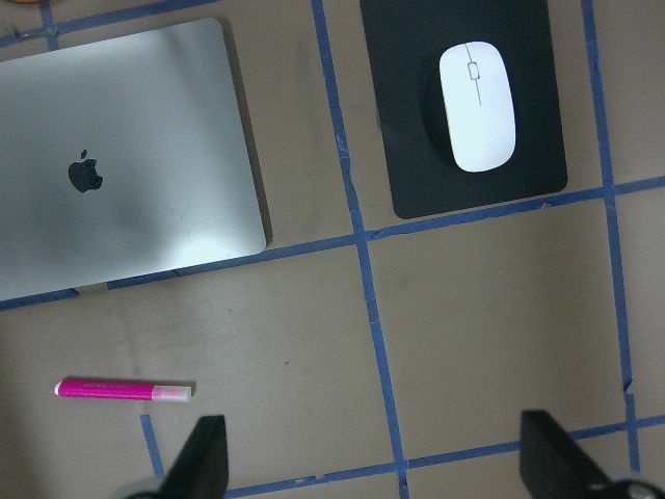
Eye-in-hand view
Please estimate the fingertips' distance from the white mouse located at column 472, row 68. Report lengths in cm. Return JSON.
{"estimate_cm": 35.1}

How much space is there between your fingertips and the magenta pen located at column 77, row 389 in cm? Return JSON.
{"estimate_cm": 42.3}

